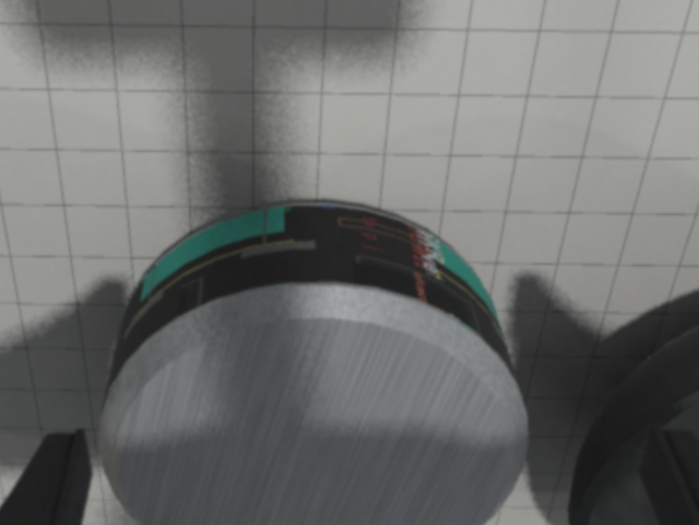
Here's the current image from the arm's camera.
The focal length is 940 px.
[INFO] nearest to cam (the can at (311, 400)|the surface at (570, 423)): can at (311, 400)
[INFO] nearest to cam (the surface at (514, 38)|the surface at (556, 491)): surface at (514, 38)
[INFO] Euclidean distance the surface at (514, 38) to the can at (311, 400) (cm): 7.5
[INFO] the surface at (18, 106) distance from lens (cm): 17.3
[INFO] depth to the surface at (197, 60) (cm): 17.0
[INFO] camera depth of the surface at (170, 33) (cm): 16.7
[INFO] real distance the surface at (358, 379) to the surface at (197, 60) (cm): 6.5
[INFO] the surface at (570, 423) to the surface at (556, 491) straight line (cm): 2.4
